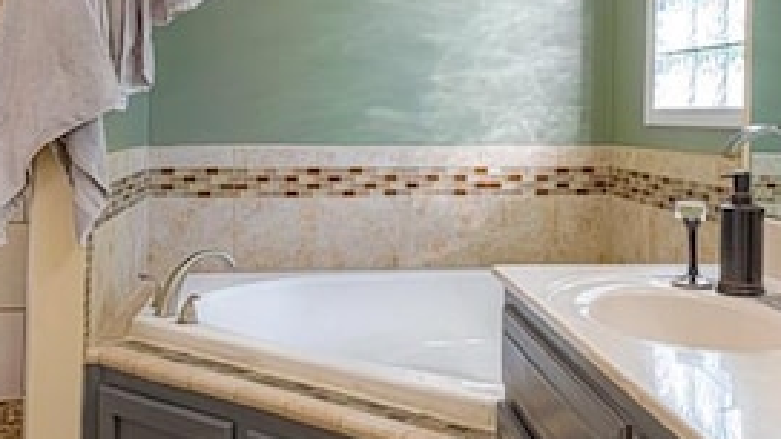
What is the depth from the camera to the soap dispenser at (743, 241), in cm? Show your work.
Edges: (741, 170), (739, 297)
Real size across the view ≈ 21.1 cm
Size in pixels = √((741 - 739)² + (297 - 170)²) = 127 px
Focal length ≈ 1000 px
Distance from the camera = focal length × real size / size in pixels = 1000 × 21.1 / 127 = 166.1 cm
